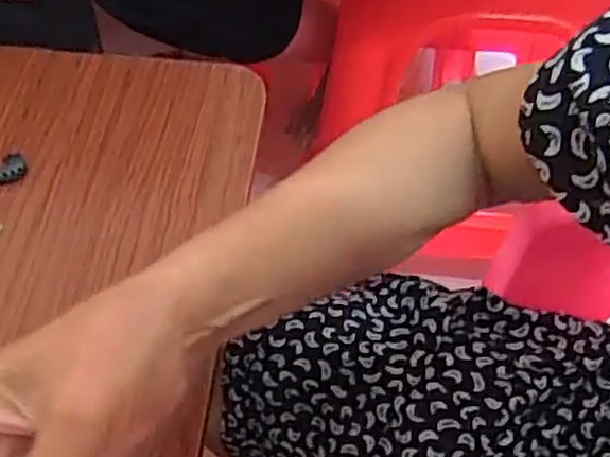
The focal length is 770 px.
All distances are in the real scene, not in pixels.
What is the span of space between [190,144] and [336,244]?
14.4cm

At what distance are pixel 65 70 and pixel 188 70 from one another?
8.3 cm

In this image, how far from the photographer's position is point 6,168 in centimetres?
44.6

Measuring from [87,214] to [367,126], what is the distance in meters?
0.17

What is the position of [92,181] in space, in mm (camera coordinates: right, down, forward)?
(-125, -27, 453)

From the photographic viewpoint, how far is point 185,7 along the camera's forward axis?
0.70 m

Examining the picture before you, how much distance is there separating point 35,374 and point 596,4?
2.186ft

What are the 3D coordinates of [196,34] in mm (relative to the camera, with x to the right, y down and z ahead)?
(-103, -180, 741)

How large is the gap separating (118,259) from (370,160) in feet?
0.49

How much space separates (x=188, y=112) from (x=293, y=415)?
217 mm

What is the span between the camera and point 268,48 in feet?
2.54

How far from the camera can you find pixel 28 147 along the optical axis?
18.33 inches

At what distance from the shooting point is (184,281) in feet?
0.95

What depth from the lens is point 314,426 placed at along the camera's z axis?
52.6 centimetres

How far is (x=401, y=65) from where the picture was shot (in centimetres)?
81.9

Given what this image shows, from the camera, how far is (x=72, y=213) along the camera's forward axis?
0.44 m

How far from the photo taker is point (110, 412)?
24.7 centimetres

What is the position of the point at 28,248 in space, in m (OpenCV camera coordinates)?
(-0.153, 0.011, 0.419)
